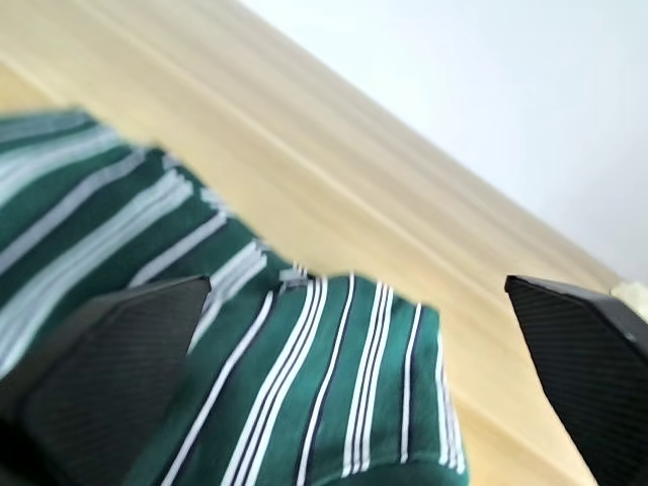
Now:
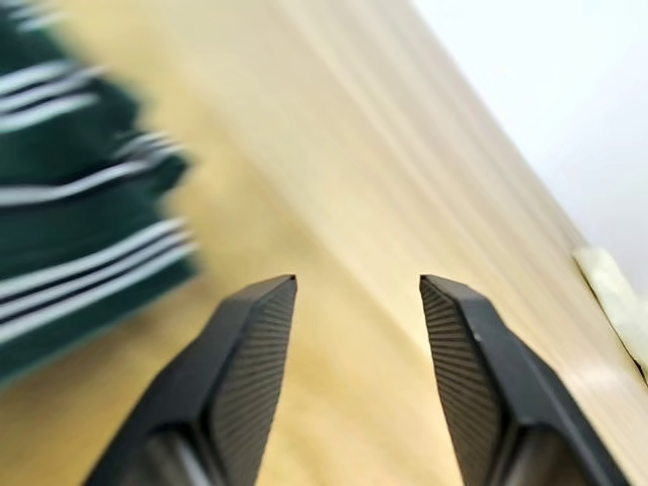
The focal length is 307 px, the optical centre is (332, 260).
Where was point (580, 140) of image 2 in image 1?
[581, 191]
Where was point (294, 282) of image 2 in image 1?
on the gripper
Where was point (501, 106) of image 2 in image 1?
[499, 179]
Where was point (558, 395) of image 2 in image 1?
on the gripper
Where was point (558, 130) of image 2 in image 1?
[558, 187]
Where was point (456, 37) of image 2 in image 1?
[444, 137]
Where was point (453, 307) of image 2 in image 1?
on the gripper
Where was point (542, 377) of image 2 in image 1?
on the gripper
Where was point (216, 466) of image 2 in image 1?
on the gripper
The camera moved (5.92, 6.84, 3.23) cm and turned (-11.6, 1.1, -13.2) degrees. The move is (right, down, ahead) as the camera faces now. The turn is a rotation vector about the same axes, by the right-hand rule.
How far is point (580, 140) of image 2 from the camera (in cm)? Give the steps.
In image 1: (581, 191)
Lens distortion: small
With the camera's turn undone = (581, 191) rotated by (11.6, -1.1, 13.2) degrees = (600, 186)
Disparity in y = 186 - 140 = 46 px
Pixels from centre = 186 - 260 = -74 px
Depth = (focal length * move down - pixels from centre * move ahead) / disparity = (307 * 6.84 - (-74) * 3.23) / 46 = (2099.88 - (-239.02)) / 46 = 2338.9 / 46 = 50.8 cm
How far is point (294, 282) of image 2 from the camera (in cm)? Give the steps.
In image 1: it moves with the camera, so can't triangulate
Estimated depth ~ 9.7 cm
